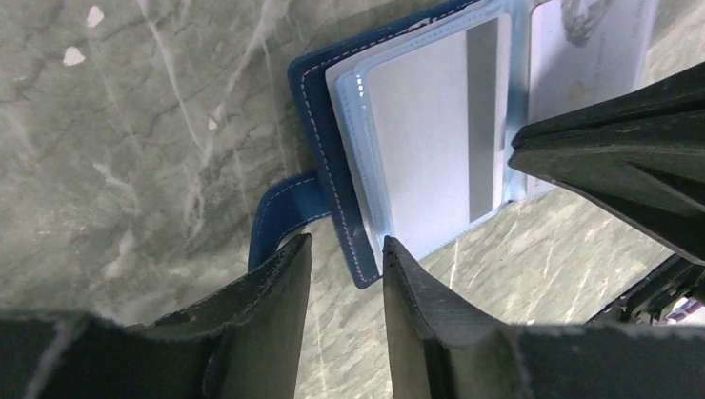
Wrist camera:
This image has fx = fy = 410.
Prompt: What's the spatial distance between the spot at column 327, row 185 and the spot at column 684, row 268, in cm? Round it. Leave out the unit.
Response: 39

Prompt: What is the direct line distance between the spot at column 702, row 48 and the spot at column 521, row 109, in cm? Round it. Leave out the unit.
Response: 14

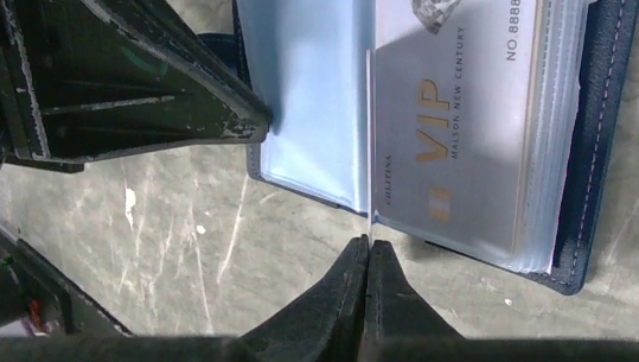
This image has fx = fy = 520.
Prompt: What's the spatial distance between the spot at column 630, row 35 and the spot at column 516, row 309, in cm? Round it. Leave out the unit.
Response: 10

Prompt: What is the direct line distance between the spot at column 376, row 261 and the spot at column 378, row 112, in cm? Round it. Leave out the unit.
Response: 7

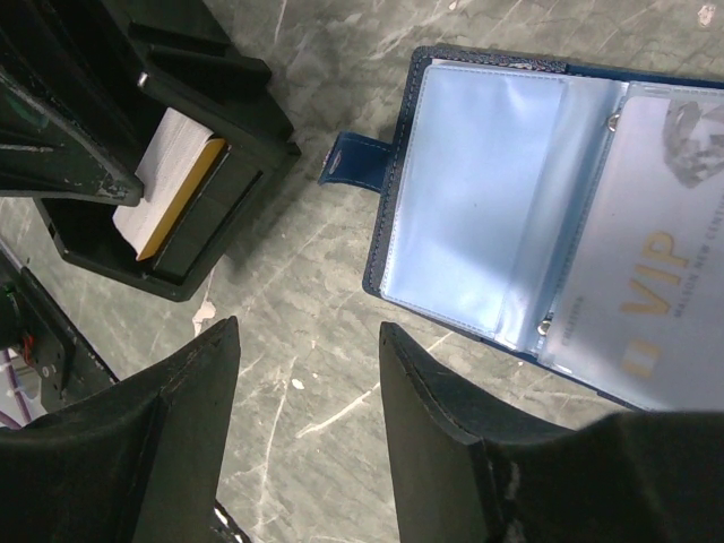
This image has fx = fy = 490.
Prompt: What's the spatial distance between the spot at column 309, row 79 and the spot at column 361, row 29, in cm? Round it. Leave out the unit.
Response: 3

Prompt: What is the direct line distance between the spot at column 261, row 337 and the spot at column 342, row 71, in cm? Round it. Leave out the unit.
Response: 15

